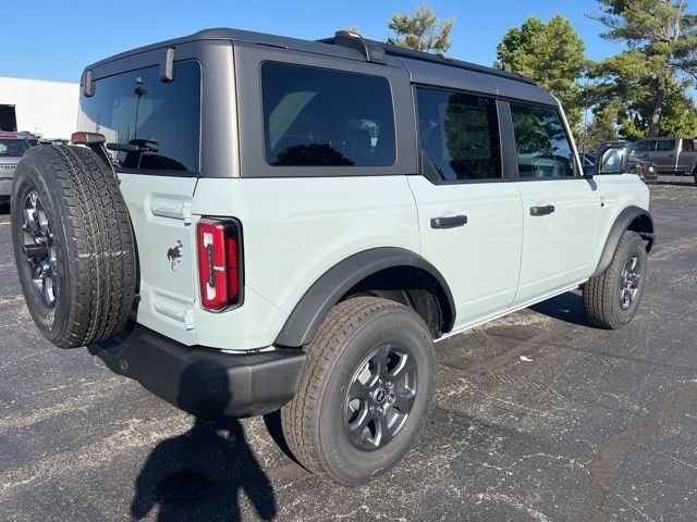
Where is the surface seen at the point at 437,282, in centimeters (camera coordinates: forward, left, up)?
(302, -46, -11)

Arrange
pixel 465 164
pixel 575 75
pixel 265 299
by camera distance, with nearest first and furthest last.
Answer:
pixel 265 299, pixel 465 164, pixel 575 75

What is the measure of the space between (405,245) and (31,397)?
2.57m

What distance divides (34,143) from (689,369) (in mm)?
13635

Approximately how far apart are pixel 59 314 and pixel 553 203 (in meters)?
3.03

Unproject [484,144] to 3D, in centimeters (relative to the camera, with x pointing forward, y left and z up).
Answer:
(345, -81, 70)

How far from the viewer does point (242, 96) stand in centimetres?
226

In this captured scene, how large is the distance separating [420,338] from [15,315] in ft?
13.9

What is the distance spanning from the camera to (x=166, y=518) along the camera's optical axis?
97.2 inches

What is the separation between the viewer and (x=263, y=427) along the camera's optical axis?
325 cm

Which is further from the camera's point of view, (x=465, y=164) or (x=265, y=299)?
(x=465, y=164)

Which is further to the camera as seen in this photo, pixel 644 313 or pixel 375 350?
pixel 644 313

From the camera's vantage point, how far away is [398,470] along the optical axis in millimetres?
2852

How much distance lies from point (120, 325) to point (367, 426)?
1.25m

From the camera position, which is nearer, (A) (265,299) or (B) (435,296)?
(A) (265,299)

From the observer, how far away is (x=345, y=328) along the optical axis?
2498 mm

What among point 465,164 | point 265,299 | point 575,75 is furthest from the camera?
point 575,75

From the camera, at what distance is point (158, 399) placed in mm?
3553

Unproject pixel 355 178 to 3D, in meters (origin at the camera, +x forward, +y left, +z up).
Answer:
(2.63, -0.03, 0.38)

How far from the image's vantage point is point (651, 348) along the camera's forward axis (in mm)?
4605

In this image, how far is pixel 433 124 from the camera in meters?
3.14

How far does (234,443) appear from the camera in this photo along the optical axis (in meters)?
3.09

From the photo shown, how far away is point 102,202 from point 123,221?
0.36ft
